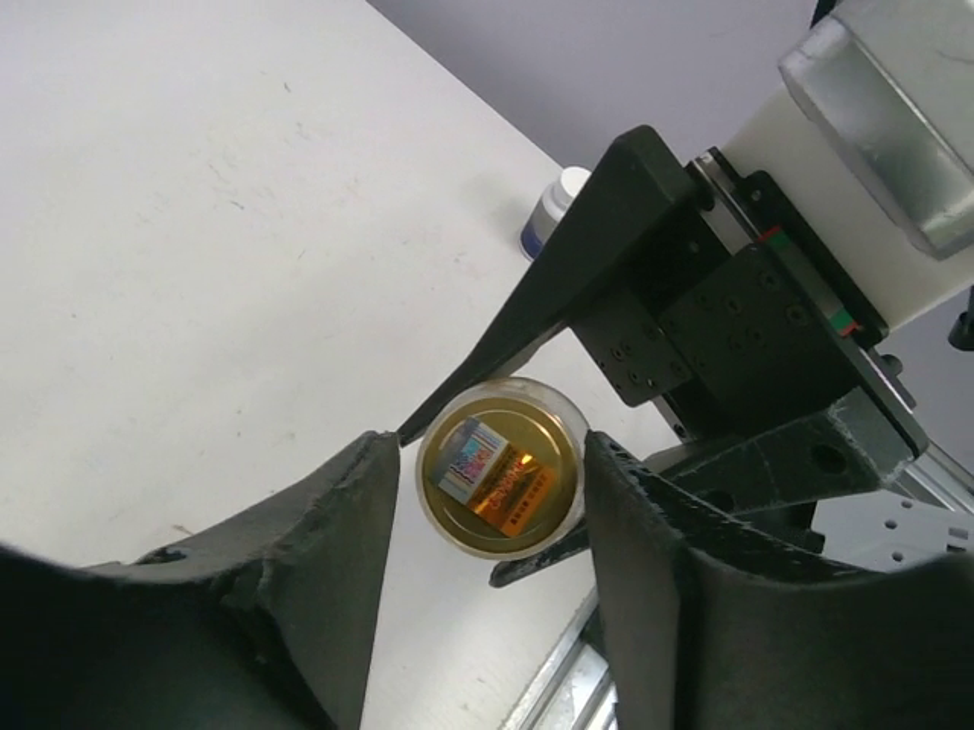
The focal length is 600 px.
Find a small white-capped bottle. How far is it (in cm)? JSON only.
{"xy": [566, 181], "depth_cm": 49.8}
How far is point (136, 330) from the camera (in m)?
0.422
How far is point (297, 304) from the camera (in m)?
0.468
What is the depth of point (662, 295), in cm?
18.2
